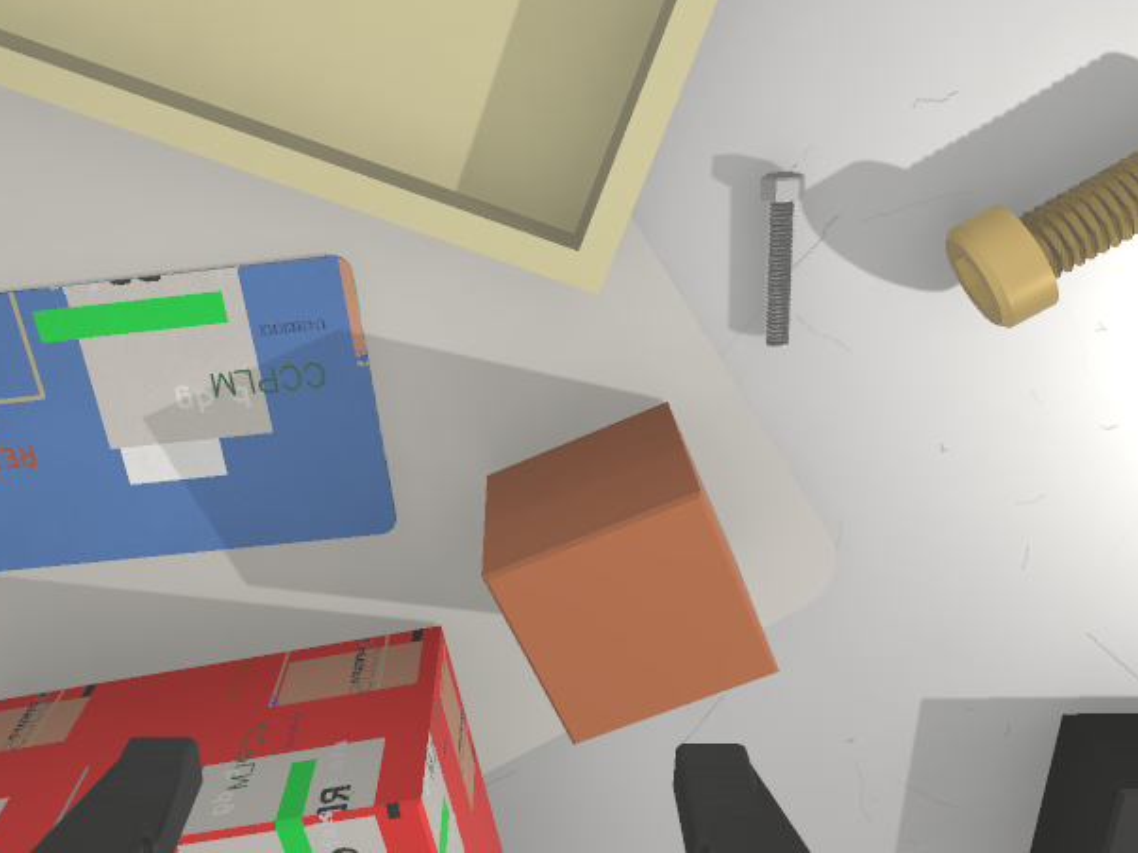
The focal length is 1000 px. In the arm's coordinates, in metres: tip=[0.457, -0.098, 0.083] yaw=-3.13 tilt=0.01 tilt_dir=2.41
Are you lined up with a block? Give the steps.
Block: pixel (619, 576)
Where the gripper would land: (461, 514)
Offset right in the image ≈ 0.026 m
Offset up in the image ≈ 0.009 m, ignoring height (the point only appears below the landing spot because of the viewpoint)
Image right, in the arm's axes = (cos(yaw), sin(yaw)) = (cos(-3.13), sin(-3.13)) = (-1.000, -0.012)
Image up, in the arm's axes = (-sin(yaw), cos(yaw)) = (0.012, -1.000)
Move = offset right * image right + offset up * image up = 0.026 * (-1.000, -0.012) + 0.009 * (0.012, -1.000) = (-0.026, -0.009) m
Target = tip + move = (0.457, -0.098) + (-0.026, -0.009) = (0.431, -0.107) m
Distance to move = sqrt((-0.026)^2 + (-0.009)^2) = 0.028 m
Lined up (within 0.02 m)? 0.028 >= 0.02, so no
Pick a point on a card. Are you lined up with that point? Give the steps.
Card: pixel (142, 414)
Where the gripper would land: (461, 514)
Offset right in the image ≈ -0.057 m
Offset up in the image ≈ 0.020 m
Image right, in the arm's axes = (cos(yaw), sin(yaw)) = (cos(-3.13), sin(-3.13)) = (-1.000, -0.012)
Image up, in the arm's axes = (-sin(yaw), cos(yaw)) = (0.012, -1.000)
Move = offset right * image right + offset up * image up = -0.057 * (-1.000, -0.012) + 0.020 * (0.012, -1.000) = (0.057, -0.019) m
Target = tip + move = (0.457, -0.098) + (0.057, -0.019) = (0.514, -0.117) m
Distance to move = sqrt(0.057^2 + (-0.019)^2) = 0.060 m
Lined up (within 0.02 m)? 0.060 >= 0.02, so no
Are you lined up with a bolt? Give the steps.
Bolt: pixel (780, 250)
Where the gripper would land: (461, 514)
Offset right in the image ≈ 0.054 m
Offset up in the image ≈ 0.051 m
Image right, in the arm's axes = (cos(yaw), sin(yaw)) = (cos(-3.13), sin(-3.13)) = (-1.000, -0.012)
Image up, in the arm's axes = (-sin(yaw), cos(yaw)) = (0.012, -1.000)
Move = offset right * image right + offset up * image up = 0.054 * (-1.000, -0.012) + 0.051 * (0.012, -1.000) = (-0.053, -0.052) m
Target = tip + move = (0.457, -0.098) + (-0.053, -0.052) = (0.404, -0.150) m
Distance to move = sqrt((-0.053)^2 + (-0.052)^2) = 0.074 m
Lined up (within 0.02 m)? 0.074 >= 0.02, so no
